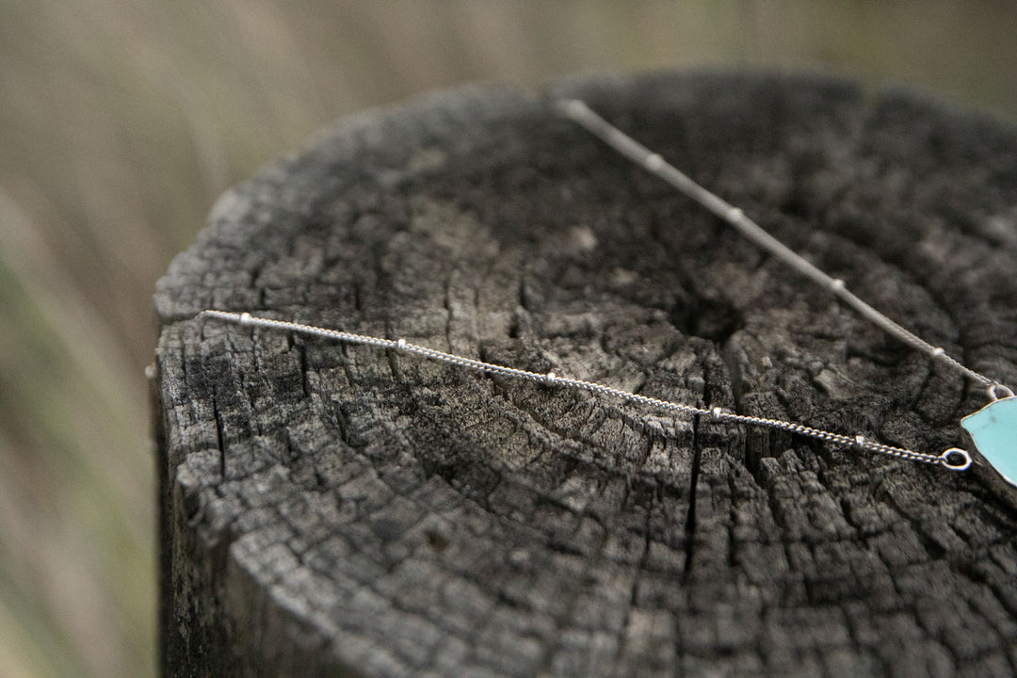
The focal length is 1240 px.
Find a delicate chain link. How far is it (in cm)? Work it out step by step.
Position in the image: (605, 389)
Endpoints: (207, 310), (970, 462)
Size in pixels = √((970 - 207)² + (462 - 310)²) = 778 px
Physical size ≈ 10.5 cm
Depth = focal length · physical size / size in pixels = 1240 · 10.5 / 778 = 16.7 cm
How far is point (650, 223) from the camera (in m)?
0.202
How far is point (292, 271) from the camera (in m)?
0.186
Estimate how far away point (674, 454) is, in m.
0.160
